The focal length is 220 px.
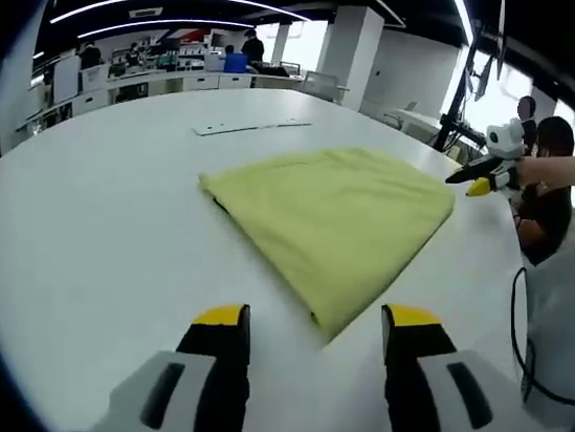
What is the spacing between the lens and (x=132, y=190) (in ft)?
0.696

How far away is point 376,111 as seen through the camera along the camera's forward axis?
4.494 meters

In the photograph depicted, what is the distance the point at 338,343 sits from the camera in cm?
12.2

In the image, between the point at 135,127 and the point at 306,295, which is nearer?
the point at 306,295

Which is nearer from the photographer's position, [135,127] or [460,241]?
[460,241]

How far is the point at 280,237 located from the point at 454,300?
6.89 inches

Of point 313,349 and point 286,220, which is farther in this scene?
point 286,220

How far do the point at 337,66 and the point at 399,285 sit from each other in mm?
4681

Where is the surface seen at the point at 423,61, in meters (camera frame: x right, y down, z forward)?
(2.820, -3.374, 3.209)

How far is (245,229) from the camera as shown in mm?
188

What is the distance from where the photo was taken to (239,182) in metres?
0.245

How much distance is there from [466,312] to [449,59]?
17.360ft

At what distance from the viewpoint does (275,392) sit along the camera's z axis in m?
0.094

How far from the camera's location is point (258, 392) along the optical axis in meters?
0.092

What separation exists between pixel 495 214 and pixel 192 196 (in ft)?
1.886

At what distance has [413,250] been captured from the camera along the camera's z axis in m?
0.197

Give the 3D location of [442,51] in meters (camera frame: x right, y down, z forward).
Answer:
(3.131, -3.505, 2.794)

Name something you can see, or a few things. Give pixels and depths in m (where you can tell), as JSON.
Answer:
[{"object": "folded yellow garment", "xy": [334, 224], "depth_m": 0.210}, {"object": "white table", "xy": [92, 230]}]
